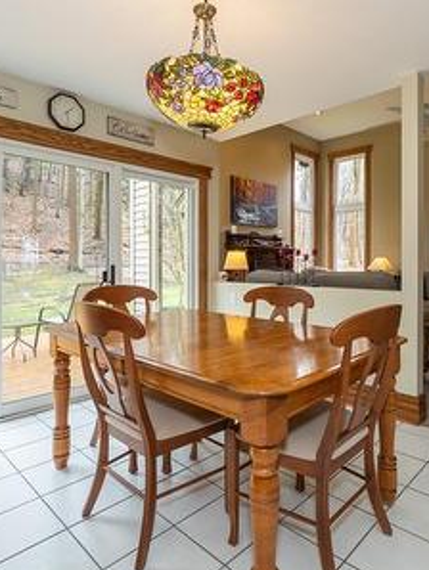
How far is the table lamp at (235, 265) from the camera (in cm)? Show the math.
Edge pixels: (235, 249), (235, 281)
True size ~ 35.0 cm
Size in pixels = 281 - 249 = 32 px
Focal length ~ 390 px
Depth = focal length * true size / size in pixels = 390 * 35.0 / 32 = 426.6 cm
